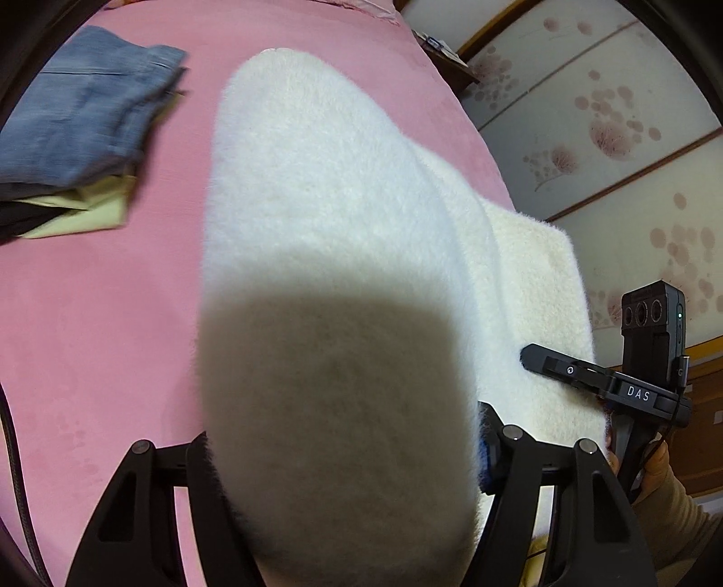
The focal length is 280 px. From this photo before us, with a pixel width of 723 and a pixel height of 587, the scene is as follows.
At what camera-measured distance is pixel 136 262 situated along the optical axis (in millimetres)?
209

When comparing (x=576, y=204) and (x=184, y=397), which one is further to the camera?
(x=576, y=204)

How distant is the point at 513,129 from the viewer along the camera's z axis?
1.11 metres

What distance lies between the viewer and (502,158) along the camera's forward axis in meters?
1.21

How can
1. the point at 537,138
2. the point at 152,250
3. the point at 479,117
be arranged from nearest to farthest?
the point at 152,250 < the point at 537,138 < the point at 479,117

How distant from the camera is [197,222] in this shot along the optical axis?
25.1 cm

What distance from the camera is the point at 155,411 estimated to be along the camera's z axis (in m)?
0.19

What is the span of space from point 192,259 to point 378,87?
564 millimetres

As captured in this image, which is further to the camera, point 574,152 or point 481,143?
point 574,152

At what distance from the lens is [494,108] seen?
1196mm

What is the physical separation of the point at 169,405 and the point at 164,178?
0.806 ft

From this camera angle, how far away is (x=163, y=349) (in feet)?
0.69

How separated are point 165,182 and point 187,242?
0.09 metres

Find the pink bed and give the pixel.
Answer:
[91, 316]

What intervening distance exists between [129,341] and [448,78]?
1.83 metres

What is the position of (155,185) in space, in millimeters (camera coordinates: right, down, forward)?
(-232, -136, 229)

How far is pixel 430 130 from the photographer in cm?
52.8

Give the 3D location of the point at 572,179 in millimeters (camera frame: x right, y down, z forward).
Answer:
(934, -550, 860)
